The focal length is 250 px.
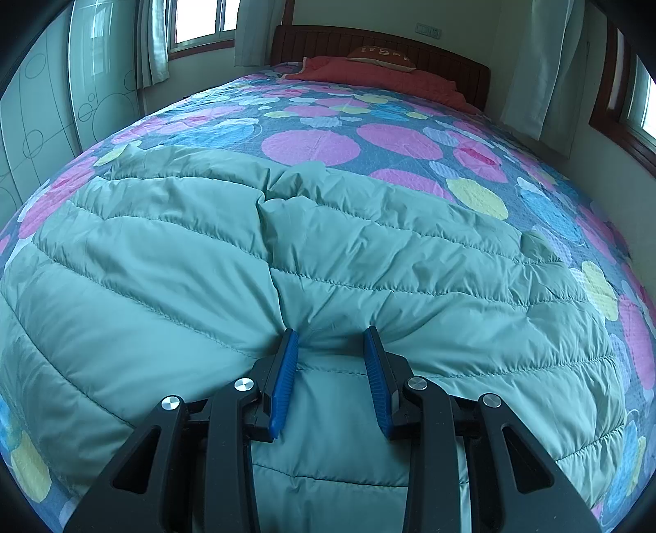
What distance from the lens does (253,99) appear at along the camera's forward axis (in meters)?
0.542

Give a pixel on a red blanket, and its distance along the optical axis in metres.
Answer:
(369, 78), 0.938 metres

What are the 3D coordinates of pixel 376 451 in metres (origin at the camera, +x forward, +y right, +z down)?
(0.085, 0.018, 0.072)

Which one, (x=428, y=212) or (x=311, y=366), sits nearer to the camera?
(x=311, y=366)

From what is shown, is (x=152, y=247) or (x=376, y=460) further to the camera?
(x=152, y=247)

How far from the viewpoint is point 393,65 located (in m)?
0.917

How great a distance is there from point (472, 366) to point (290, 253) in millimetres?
110

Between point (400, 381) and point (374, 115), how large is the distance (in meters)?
0.563

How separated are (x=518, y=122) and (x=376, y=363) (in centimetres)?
92.3

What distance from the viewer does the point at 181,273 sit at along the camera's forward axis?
0.108 m

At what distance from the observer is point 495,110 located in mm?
1137

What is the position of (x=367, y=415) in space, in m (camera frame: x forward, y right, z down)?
(0.097, 0.015, 0.060)

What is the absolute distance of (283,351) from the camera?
97 mm

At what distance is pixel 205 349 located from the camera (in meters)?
0.101

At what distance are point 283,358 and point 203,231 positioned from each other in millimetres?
80

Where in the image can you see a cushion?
(381, 53)

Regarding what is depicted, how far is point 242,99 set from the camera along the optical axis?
0.550 meters

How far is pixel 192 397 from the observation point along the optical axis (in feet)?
0.287

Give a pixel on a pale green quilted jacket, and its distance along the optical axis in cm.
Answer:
[328,254], 13.4 cm

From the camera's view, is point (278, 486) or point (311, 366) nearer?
point (278, 486)
